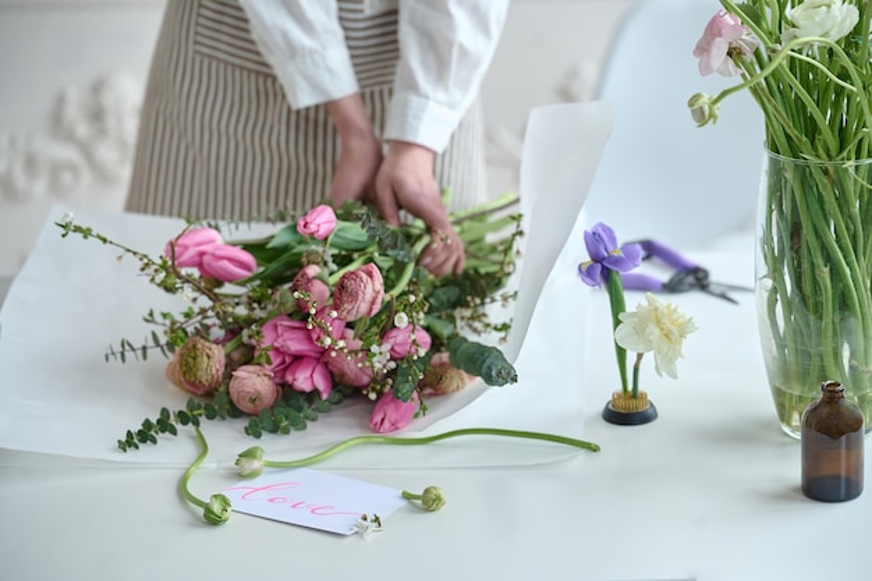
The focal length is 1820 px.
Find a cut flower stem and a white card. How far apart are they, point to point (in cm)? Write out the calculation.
Cut flower stem: pixel (431, 439), depth ≈ 151.2 cm
White card: pixel (314, 499), depth ≈ 143.6 cm
Offset across the image ≈ 10.1 cm
Depth offset = 151.2 - 143.6 = 7.6 cm
Distance = √(offset across the image² + depth offset²) = √(10.1² + 7.6²) = 12.6 cm
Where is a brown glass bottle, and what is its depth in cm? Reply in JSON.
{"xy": [832, 446], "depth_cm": 139.0}
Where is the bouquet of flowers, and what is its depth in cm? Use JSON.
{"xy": [322, 318], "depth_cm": 151.5}
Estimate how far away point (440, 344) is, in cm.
163.3
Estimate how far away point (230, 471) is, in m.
1.484
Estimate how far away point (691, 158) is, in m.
2.488
